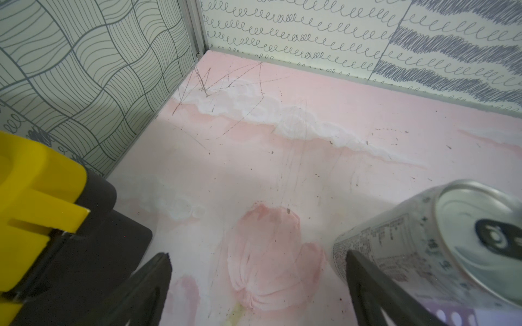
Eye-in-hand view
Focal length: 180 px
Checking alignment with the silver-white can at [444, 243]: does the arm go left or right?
right
